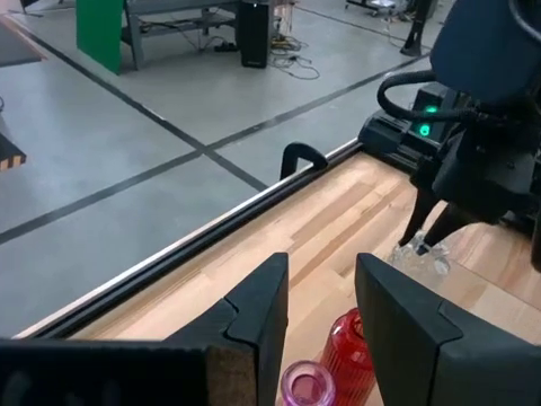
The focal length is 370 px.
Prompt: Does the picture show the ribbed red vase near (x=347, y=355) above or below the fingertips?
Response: The ribbed red vase near (x=347, y=355) appears below the fingertips in the picture.

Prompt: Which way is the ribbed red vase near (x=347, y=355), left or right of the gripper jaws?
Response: That's right.

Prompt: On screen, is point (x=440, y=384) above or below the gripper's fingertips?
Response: Point (x=440, y=384) appears below the gripper's fingertips in the picture.

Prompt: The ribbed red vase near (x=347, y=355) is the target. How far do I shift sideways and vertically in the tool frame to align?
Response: The gripper should go 31 millimetres right and 149 millimetres down.

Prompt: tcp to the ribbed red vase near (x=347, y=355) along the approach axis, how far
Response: About 128 millimetres.

